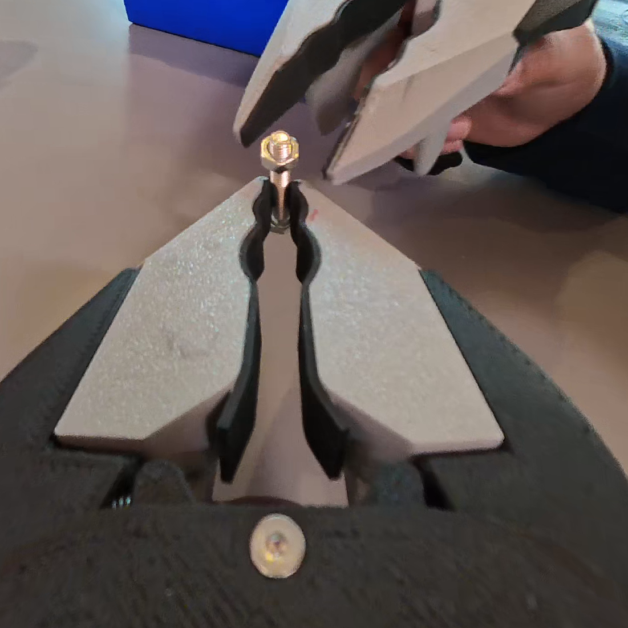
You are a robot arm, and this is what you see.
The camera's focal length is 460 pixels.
the nut near x=279, y=150 depth (from camera) - 11 cm
depth at the point at x=243, y=468 - 19 cm
the nut near x=279, y=150 to the grey table near x=19, y=129 dist - 23 cm
straight-line distance the point at x=243, y=468 to the point at x=212, y=60 - 28 cm
depth to the point at x=198, y=171 - 26 cm
